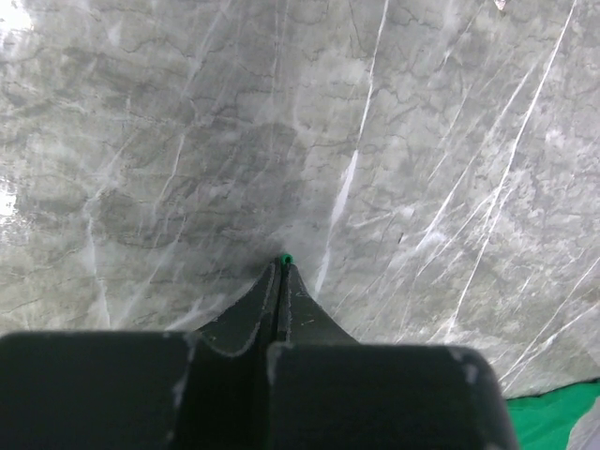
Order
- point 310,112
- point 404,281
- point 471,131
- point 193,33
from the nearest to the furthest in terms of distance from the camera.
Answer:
point 193,33 → point 310,112 → point 471,131 → point 404,281

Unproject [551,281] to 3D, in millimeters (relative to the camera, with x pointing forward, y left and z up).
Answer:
(270, -188, -40)

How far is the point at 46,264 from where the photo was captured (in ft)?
0.372

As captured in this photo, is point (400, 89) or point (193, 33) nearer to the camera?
point (193, 33)

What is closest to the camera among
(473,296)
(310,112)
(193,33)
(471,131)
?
(193,33)

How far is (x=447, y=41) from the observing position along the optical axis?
14.1 cm

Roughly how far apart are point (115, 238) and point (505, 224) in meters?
0.202

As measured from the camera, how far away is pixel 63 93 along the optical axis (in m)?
0.097

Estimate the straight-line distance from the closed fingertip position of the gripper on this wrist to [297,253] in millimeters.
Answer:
10

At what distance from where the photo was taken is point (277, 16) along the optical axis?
111 millimetres

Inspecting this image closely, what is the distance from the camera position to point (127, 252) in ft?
0.404

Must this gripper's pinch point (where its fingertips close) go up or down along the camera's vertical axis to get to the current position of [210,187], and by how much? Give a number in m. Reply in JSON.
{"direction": "up", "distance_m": 0.031}

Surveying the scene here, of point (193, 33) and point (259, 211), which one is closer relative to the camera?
point (193, 33)

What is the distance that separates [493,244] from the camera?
215 millimetres

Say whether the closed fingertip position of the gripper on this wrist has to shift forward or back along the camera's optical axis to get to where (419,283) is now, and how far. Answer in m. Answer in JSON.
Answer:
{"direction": "forward", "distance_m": 0.051}

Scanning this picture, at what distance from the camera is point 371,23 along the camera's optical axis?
12.5cm

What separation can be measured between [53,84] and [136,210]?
41mm

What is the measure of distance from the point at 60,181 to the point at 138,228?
26 millimetres

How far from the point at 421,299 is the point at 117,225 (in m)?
0.162

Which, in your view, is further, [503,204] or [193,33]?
[503,204]

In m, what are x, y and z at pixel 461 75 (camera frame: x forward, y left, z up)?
(0.151, -0.068, 0.063)

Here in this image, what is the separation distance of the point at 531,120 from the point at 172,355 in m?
0.207

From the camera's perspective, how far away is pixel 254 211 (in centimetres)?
13.7

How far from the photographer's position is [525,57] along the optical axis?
0.162m

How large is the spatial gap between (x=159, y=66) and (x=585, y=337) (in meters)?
0.433

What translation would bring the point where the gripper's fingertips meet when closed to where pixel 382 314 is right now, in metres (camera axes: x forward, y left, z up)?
(0.048, -0.051, -0.029)

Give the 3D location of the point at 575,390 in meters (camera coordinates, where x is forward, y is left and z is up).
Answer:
(0.411, -0.313, -0.185)
